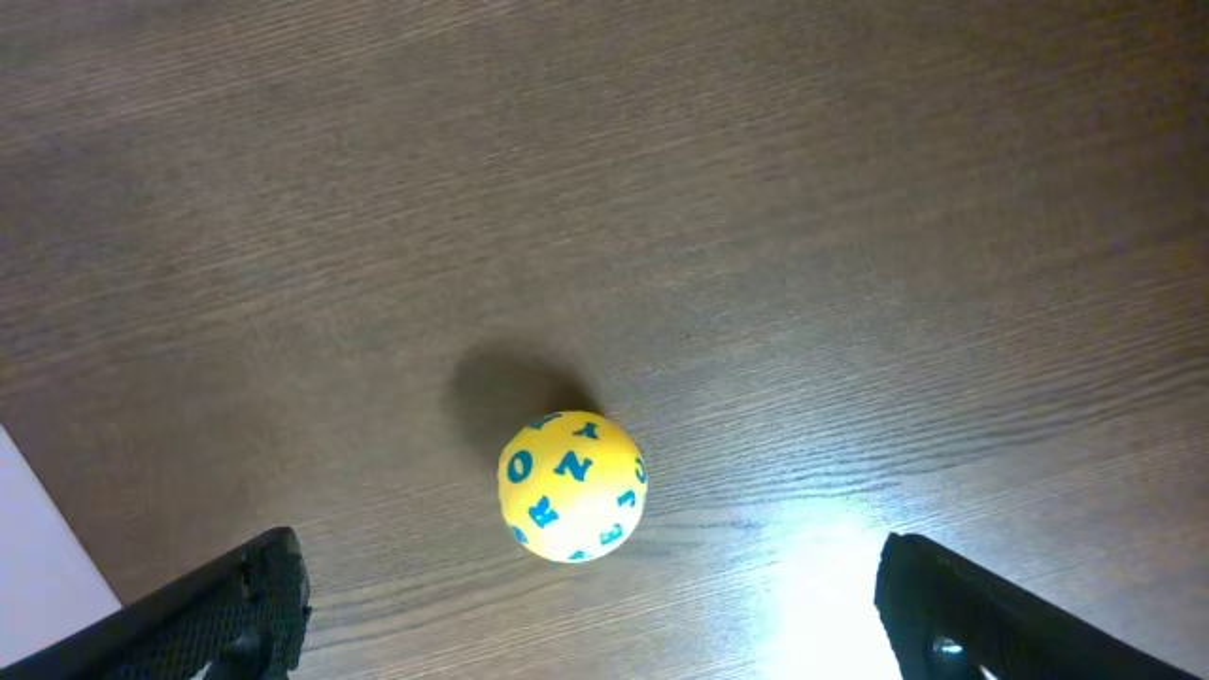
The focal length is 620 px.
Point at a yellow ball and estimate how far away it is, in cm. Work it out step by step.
Location: (573, 471)
Edges: (572, 412), (572, 561)
Size in the image = 561 - 412 = 149 px
Actual size ≈ 6.1 cm
Distance = focal length × actual size / size in the image = 620 × 6.1 / 149 = 25.4 cm
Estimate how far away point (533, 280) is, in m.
0.30
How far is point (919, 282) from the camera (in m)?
0.31
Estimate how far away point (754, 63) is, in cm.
29.2
